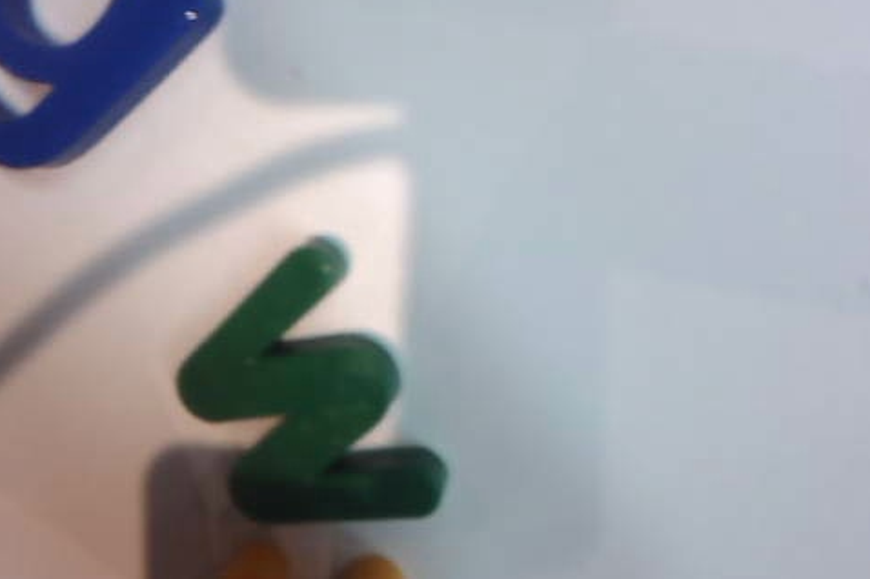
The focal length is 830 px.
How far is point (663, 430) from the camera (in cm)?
8.8
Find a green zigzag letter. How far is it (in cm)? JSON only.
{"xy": [330, 386], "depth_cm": 9.0}
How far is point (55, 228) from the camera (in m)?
0.096
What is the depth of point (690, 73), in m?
0.079
